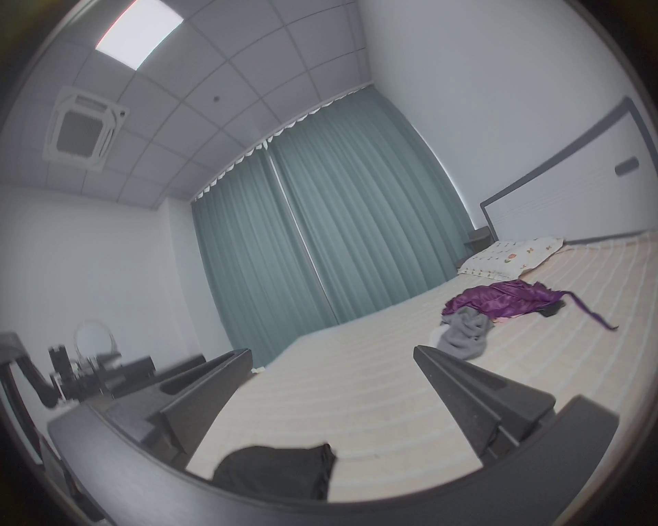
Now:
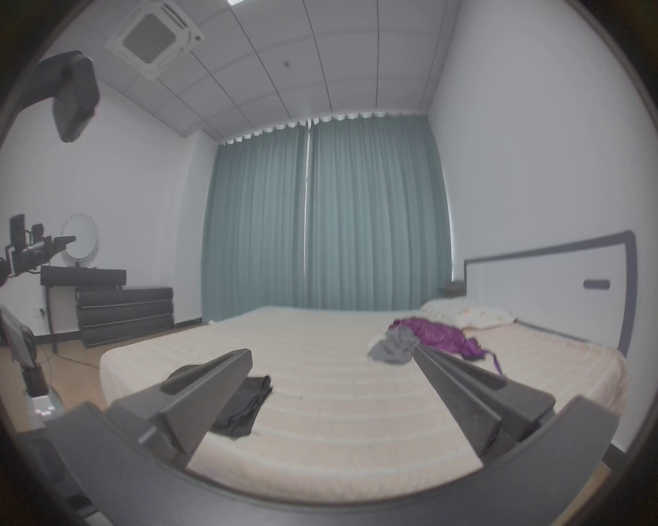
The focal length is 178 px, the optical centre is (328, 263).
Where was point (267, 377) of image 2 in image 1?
[325, 444]
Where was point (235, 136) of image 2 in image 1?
[203, 188]
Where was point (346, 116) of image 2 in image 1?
[297, 121]
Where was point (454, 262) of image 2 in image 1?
[469, 210]
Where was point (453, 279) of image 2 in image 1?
[477, 228]
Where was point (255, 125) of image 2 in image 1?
[216, 170]
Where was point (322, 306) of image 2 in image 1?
[356, 315]
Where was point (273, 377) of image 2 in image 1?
[333, 437]
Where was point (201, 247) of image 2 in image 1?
[215, 306]
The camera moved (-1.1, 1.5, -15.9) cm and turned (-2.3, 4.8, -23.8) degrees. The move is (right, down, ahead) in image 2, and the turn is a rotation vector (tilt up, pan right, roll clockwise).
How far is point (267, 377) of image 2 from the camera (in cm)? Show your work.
In image 1: (325, 444)
Lens distortion: too large to triangulate
Depth by eye ≈ 45.6 cm
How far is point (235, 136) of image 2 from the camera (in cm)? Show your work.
In image 1: (203, 188)
Lens distortion: too large to triangulate
Depth by eye ≈ 231.5 cm
